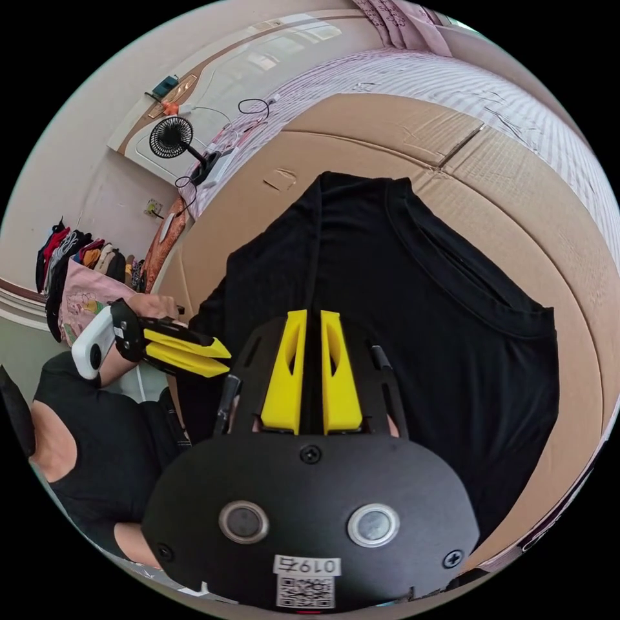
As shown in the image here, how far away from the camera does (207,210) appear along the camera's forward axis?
1.817ft

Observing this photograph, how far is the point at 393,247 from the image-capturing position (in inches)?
9.18

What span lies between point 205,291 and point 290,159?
0.44m

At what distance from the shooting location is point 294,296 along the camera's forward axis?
28.7 centimetres

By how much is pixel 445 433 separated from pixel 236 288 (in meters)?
0.42

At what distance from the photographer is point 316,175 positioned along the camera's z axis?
0.34m

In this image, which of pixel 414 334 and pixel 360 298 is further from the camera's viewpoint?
pixel 360 298

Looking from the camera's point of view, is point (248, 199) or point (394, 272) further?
point (248, 199)

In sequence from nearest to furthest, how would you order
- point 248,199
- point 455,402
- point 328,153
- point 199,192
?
point 455,402
point 328,153
point 248,199
point 199,192

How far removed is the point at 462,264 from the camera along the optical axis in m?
0.19

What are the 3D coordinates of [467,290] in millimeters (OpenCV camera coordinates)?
(201, -31, 180)

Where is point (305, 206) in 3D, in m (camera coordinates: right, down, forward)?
(-0.011, -0.204, 0.309)

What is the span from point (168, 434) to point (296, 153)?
3.250 feet

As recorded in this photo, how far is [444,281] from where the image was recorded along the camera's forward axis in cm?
19.6

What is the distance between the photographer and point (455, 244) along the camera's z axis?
7.60 inches

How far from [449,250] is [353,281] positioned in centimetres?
14.5

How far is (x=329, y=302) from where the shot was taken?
260 millimetres

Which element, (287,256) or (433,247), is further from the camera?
(287,256)

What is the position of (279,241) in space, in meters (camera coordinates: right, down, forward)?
(-0.061, -0.139, 0.327)

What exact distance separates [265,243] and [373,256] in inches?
8.35

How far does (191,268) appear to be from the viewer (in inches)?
19.88

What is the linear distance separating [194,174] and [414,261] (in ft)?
3.87

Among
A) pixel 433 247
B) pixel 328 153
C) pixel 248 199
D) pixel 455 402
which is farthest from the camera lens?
pixel 248 199
